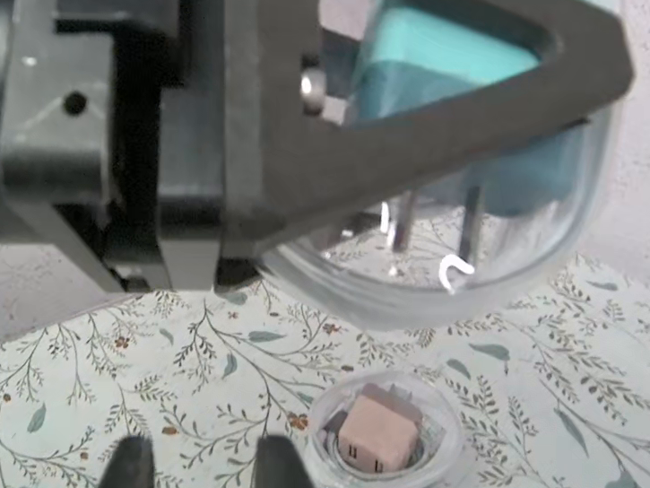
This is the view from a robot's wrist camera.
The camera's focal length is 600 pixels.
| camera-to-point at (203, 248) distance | 0.08 m. |
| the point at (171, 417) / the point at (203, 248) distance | 0.41 m. |
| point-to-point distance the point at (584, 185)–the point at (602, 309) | 0.55 m. |
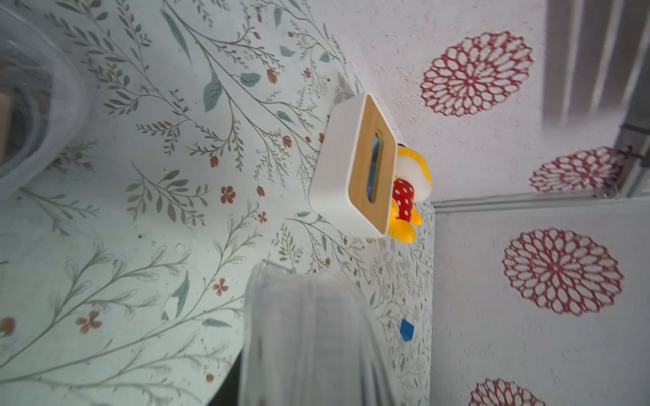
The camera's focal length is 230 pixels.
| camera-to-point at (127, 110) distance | 0.16 m. |
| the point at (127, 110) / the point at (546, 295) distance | 0.89 m. |
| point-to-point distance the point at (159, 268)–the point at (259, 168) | 0.12 m. |
